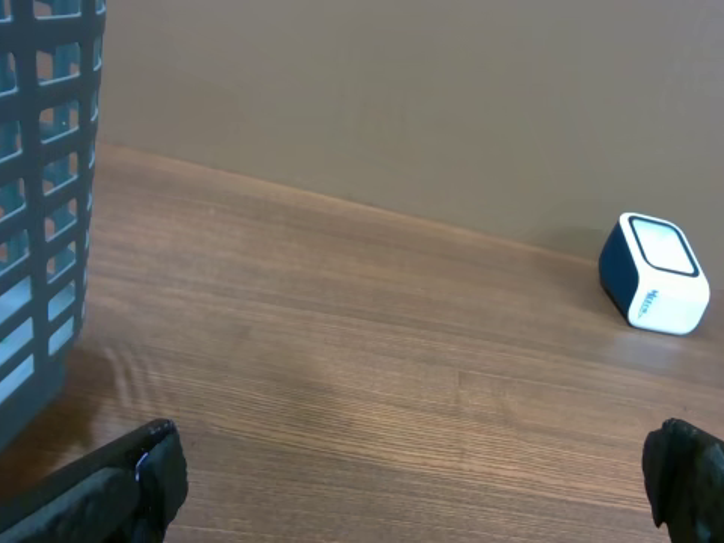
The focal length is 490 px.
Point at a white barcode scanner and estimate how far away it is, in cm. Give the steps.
Pixel: (650, 270)
Endpoints: (599, 260), (708, 288)
Span in the image = √((708 - 599)² + (288 - 260)²) = 113 px
Actual span ≈ 12.1 cm
Distance = focal length × actual span / span in the image = 490 × 12.1 / 113 = 52.5 cm
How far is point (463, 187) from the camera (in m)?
0.61
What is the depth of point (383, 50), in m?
0.53
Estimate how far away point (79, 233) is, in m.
0.23
